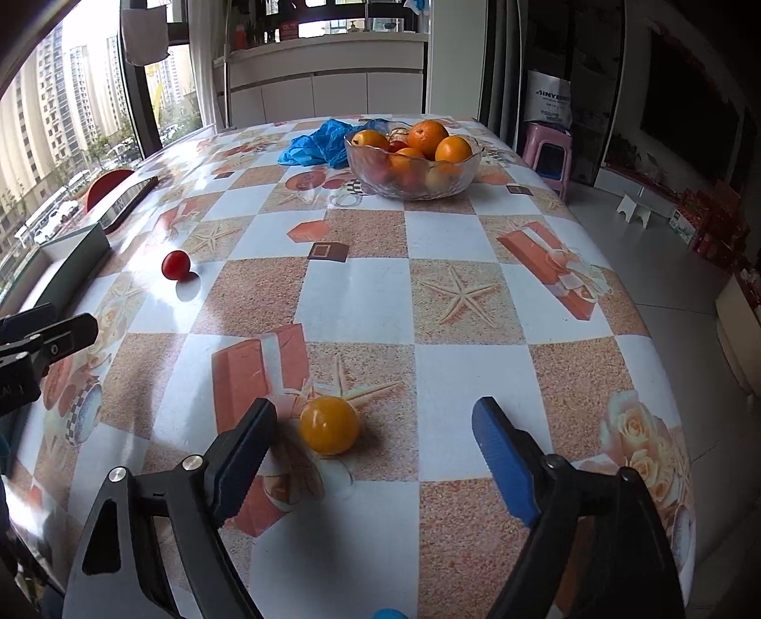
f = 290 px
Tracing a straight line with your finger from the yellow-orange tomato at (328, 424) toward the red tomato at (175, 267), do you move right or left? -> Left
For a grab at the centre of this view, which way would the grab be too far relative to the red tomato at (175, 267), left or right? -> Right
